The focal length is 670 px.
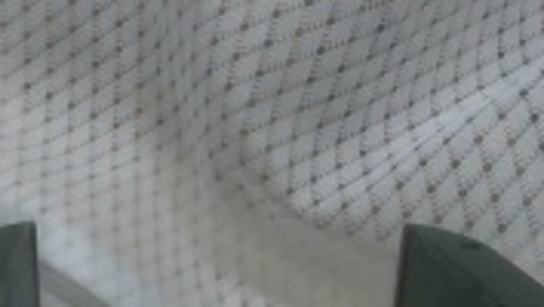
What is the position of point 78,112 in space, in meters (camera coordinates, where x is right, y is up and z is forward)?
(-0.056, 0.012, 0.189)

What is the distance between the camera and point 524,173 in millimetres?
161

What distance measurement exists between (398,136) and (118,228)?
7.8 centimetres

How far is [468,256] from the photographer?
0.312ft

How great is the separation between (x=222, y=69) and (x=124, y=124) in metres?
0.040

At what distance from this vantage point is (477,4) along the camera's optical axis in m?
0.174

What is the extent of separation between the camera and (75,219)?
0.183 m

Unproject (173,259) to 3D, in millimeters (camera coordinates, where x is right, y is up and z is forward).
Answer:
(-27, -29, 181)

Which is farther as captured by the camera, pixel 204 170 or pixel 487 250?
pixel 204 170

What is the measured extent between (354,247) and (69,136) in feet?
0.283

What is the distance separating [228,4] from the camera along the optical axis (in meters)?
0.162

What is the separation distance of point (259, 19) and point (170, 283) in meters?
0.073

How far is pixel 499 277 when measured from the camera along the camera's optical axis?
3.53 inches

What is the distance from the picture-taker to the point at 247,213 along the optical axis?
0.175 metres

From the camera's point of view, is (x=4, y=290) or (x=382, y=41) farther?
(x=382, y=41)

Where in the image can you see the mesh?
(364,53)

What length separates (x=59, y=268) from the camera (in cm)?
17.9
